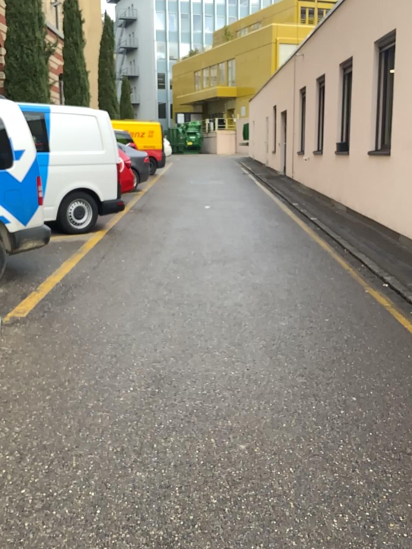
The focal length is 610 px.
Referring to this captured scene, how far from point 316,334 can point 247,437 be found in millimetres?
1629

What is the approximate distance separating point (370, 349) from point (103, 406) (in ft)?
6.53

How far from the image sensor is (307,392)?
12.2 ft

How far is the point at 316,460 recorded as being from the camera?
117 inches

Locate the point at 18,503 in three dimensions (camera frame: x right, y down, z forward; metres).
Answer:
(-0.78, 0.95, 2.58)

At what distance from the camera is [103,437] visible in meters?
3.13

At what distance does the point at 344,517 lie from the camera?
256 cm

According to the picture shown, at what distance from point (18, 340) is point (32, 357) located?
0.38 m

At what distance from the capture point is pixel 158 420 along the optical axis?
10.9 feet

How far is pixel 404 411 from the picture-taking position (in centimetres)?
352

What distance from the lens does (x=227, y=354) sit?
4255 millimetres

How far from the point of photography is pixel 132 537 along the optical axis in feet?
7.89

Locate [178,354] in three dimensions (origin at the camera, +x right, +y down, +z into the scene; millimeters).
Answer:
(-190, 555, 4258)

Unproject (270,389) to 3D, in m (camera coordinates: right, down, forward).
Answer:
(0.39, 0.69, 3.73)

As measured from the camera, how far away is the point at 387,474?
9.43 ft
